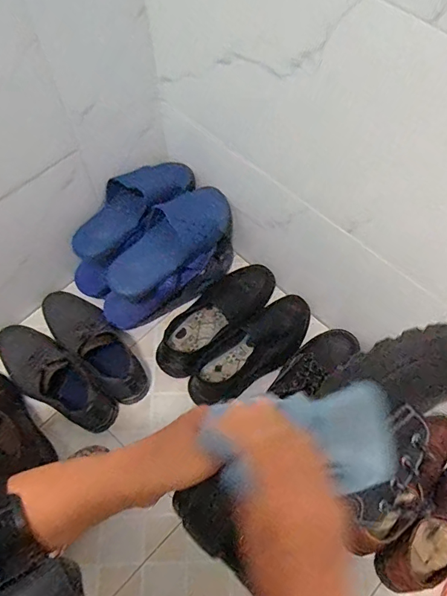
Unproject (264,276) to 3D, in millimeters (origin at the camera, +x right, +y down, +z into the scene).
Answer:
(82, -41, 898)

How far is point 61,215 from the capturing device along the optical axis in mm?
811

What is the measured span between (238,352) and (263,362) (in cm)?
5.1

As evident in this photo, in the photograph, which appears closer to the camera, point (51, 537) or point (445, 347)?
point (51, 537)

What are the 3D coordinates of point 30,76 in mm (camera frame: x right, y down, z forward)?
(-255, -292, 634)

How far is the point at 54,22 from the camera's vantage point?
2.002 feet

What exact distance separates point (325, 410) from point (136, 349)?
57.8cm

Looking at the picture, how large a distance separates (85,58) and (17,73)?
0.10 meters

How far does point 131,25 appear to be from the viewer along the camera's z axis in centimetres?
68.5

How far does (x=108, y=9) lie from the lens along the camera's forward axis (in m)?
0.65

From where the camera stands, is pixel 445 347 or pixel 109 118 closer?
pixel 445 347

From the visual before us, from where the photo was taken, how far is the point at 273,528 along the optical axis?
0.858 ft

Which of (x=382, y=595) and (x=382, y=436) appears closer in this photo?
(x=382, y=436)

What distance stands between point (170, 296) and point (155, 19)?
0.43m

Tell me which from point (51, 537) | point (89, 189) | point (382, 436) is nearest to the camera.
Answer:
point (51, 537)

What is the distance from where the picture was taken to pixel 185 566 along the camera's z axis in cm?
70.4

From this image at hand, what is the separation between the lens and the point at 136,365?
2.496ft

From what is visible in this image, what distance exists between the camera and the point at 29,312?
903mm

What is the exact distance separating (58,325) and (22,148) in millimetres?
357

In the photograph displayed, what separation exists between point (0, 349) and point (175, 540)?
1.586ft

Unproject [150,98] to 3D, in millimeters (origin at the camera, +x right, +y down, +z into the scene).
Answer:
(-121, -330, 782)

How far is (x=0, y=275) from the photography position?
2.616ft

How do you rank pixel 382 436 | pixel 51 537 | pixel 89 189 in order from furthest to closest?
pixel 89 189
pixel 382 436
pixel 51 537
